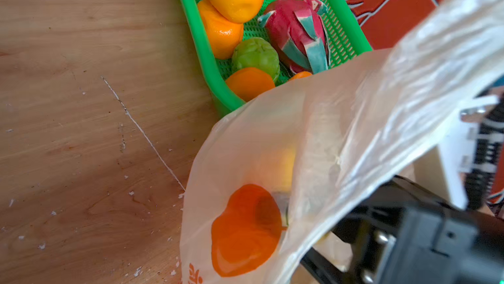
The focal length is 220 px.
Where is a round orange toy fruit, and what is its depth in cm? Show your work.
Position in the image: (238, 0)
Endpoints: (213, 4), (262, 4)
Apparent span = 262 − 213 = 49 px
Physical span ≈ 6.3 cm
Depth = focal length × physical span / apparent span = 220 × 6.3 / 49 = 28.3 cm
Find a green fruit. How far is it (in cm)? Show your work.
Position in the image: (255, 53)
Endpoints: (233, 52), (278, 62)
Apparent span = √((278 − 233)² + (62 − 52)²) = 46 px
Physical span ≈ 6.1 cm
Depth = focal length × physical span / apparent span = 220 × 6.1 / 46 = 29.2 cm
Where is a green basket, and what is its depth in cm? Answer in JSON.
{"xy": [347, 40], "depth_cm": 35.1}
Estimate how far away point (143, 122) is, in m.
0.27
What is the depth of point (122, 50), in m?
0.29
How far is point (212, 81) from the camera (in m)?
0.21
